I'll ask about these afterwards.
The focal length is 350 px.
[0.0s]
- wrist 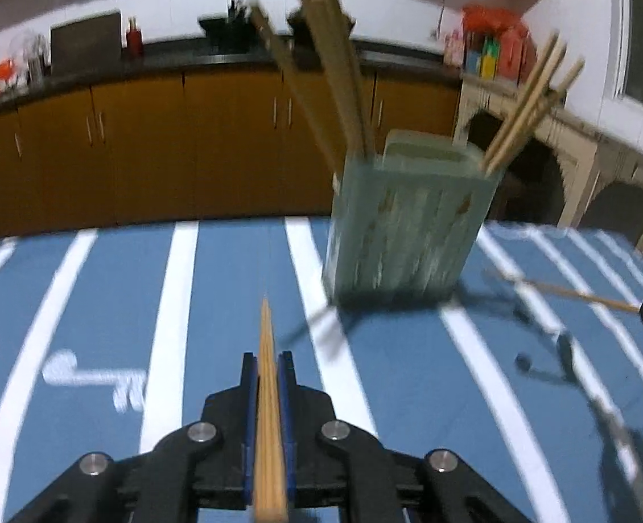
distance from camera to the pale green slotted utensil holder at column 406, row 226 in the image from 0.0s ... 27 cm
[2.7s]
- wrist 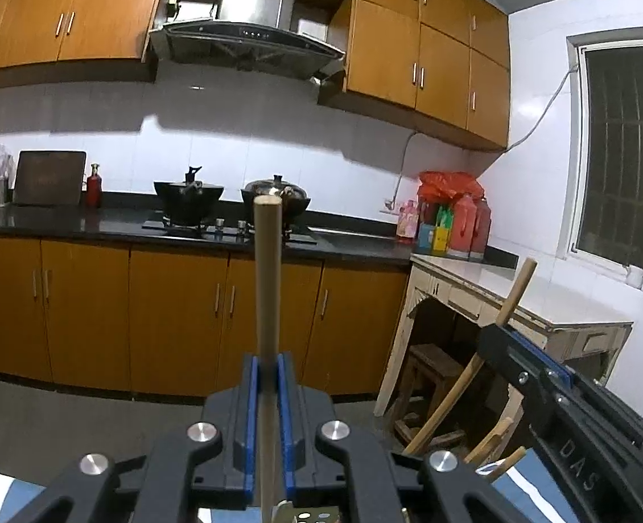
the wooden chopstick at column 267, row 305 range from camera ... 10 cm
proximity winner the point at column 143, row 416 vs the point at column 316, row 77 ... the point at column 143, row 416
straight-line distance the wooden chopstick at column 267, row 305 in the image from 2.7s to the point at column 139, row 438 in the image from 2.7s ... 138 cm
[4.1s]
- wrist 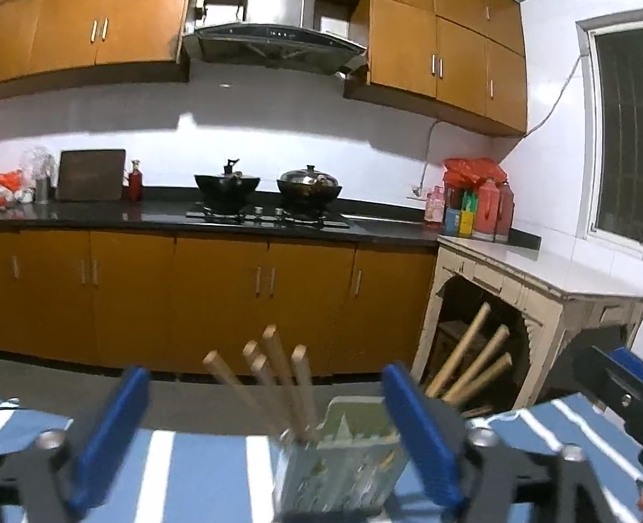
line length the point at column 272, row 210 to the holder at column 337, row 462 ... 145 cm
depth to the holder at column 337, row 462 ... 29 cm
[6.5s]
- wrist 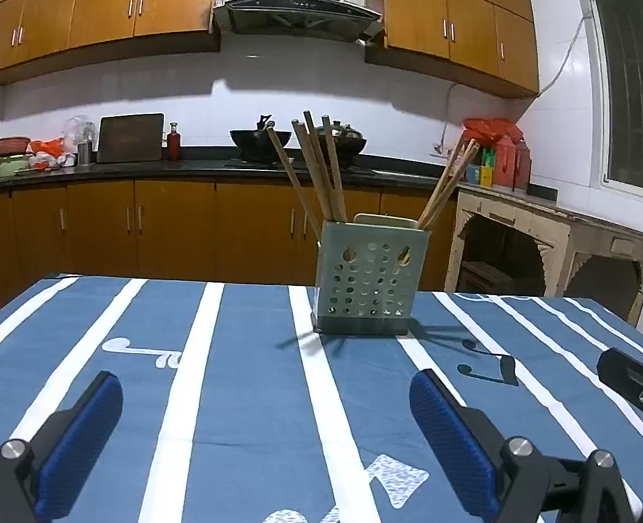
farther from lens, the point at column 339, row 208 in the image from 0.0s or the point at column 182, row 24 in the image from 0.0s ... the point at column 182, row 24 in the image from 0.0s
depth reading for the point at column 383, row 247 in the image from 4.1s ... 155 cm
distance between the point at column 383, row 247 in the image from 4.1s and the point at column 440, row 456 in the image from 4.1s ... 149 cm
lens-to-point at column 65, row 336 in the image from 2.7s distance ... 112 cm
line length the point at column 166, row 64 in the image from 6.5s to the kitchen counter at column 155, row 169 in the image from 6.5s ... 87 cm
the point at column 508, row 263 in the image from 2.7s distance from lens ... 184 cm
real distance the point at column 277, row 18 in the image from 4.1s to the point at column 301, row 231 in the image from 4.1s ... 108 cm
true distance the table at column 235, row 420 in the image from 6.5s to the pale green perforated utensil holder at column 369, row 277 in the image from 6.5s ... 23 cm
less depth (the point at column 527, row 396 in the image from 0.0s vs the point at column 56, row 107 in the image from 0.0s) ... the point at column 527, row 396 in the image from 0.0s
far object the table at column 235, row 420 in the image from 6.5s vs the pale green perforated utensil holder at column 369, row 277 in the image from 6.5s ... the pale green perforated utensil holder
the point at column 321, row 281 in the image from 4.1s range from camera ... 151 cm
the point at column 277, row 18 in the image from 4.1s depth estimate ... 142 cm
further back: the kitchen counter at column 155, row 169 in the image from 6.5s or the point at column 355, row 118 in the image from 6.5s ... the point at column 355, row 118 in the image from 6.5s
